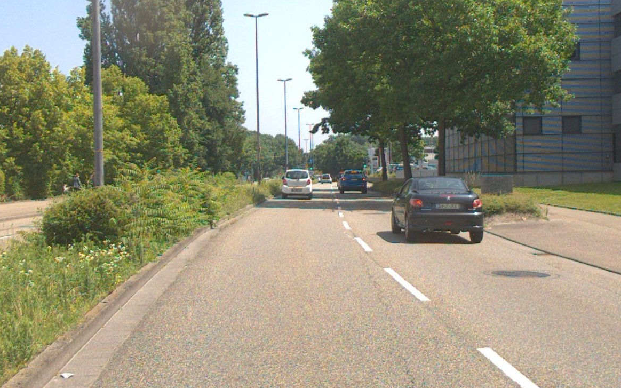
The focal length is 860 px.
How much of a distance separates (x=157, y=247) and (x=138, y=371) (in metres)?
7.47

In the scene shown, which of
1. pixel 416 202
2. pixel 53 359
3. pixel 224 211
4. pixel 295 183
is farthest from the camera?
pixel 295 183

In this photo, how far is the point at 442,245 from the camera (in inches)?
708

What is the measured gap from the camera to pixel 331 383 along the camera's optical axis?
6.38 meters

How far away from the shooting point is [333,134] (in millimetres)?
77259

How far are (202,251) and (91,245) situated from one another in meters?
4.79

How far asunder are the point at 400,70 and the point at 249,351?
1267 inches

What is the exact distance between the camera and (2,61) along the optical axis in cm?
5144

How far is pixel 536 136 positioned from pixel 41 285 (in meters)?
49.1

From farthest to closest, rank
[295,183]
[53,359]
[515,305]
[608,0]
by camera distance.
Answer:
[608,0]
[295,183]
[515,305]
[53,359]

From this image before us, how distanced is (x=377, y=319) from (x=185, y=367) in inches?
114

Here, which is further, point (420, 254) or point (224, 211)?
point (224, 211)

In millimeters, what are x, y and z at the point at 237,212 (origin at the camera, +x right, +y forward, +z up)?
(-2515, 29581, -596)

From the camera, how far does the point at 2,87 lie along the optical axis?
50192 mm

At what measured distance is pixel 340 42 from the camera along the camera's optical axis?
1532 inches

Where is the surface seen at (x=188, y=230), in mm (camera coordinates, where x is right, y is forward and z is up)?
(-2578, 18140, -728)

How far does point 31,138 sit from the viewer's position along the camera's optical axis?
159 ft

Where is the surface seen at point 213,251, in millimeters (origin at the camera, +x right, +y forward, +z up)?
(-1863, 16567, -1044)

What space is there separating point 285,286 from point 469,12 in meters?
29.9

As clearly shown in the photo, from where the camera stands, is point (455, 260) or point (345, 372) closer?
point (345, 372)

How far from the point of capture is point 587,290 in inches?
445

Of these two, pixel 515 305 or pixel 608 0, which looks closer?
pixel 515 305

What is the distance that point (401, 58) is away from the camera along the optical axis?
38273mm
